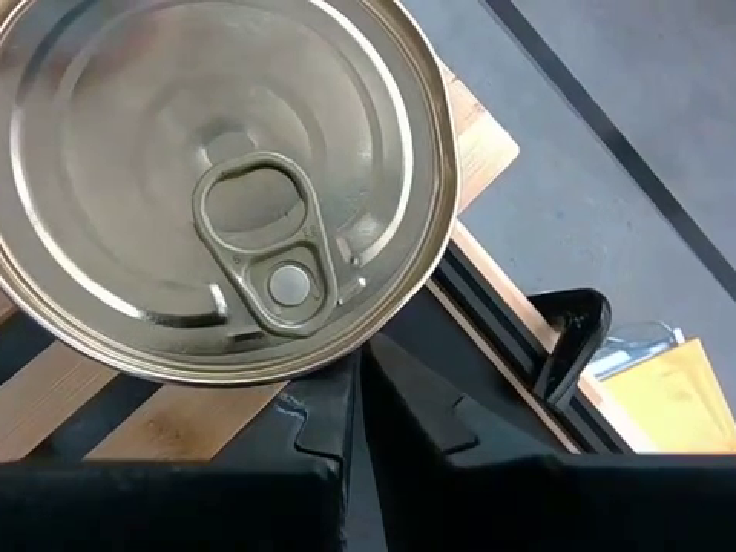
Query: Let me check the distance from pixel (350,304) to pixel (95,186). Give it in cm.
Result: 5.3 centimetres
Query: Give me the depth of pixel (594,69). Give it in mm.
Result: 1576 millimetres
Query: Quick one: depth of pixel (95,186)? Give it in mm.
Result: 88 millimetres
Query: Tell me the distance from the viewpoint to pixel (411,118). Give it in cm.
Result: 10.3 centimetres
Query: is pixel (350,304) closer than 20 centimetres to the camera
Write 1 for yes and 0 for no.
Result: 1
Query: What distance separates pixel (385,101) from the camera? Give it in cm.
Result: 10.1 centimetres
